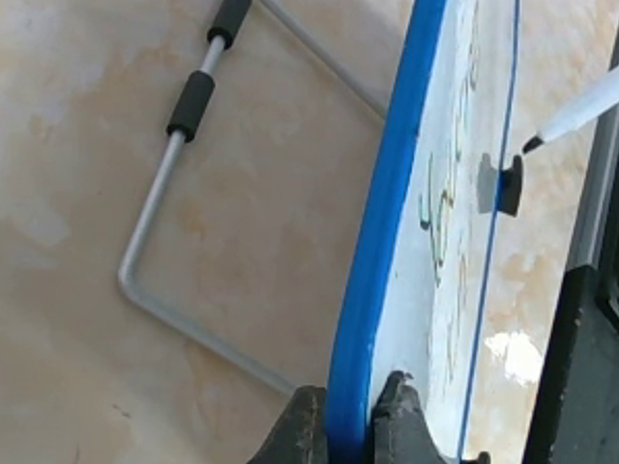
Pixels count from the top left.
Determine the distance from the surface at <332, 328> to the surface at <162, 346>. (Unit: inches) Format: JSON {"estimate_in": 3.1}
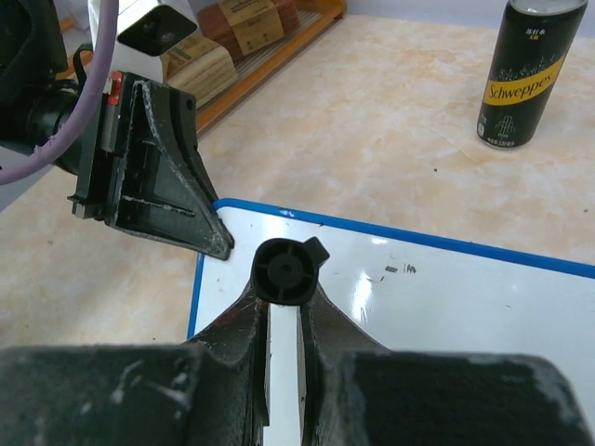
Determine the distance from the surface at <556, 209> to the surface at <293, 255>. (Unit: inches) Format: JSON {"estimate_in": 13.6}
